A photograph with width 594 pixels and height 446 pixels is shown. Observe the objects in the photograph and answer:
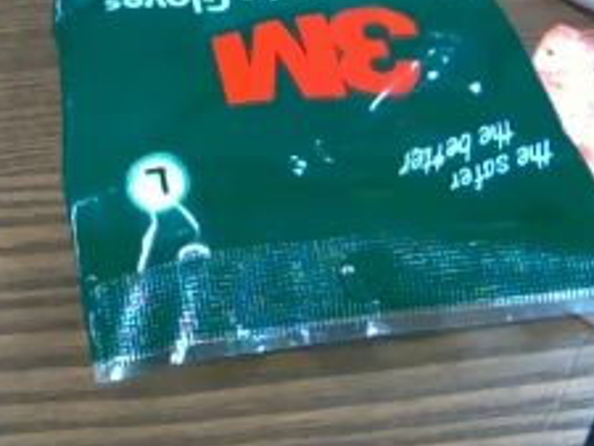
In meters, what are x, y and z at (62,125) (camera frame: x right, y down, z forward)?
(-0.063, -0.026, 0.221)

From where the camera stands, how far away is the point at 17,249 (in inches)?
8.85

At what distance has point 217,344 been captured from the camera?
21.1 cm

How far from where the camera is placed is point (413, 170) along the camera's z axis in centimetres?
23.2

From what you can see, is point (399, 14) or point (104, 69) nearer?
point (104, 69)

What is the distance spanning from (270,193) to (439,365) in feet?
0.223

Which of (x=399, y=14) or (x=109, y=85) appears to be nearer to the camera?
(x=109, y=85)

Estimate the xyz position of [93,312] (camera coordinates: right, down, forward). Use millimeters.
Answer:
(-49, 22, 205)

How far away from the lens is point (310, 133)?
0.751ft

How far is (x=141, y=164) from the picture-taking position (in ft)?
0.711

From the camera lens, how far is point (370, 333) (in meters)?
0.225

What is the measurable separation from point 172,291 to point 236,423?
40mm

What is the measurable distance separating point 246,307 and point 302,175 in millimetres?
37

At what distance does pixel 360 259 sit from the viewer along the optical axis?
22.1 cm

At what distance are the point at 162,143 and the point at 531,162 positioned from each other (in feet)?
0.321

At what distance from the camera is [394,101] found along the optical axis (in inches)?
9.37

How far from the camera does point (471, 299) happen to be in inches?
8.94

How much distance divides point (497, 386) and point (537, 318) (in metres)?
0.021

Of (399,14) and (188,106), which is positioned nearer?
(188,106)

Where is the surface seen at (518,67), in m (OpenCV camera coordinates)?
(0.061, -0.044, 0.252)

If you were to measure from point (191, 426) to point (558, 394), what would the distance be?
101 millimetres
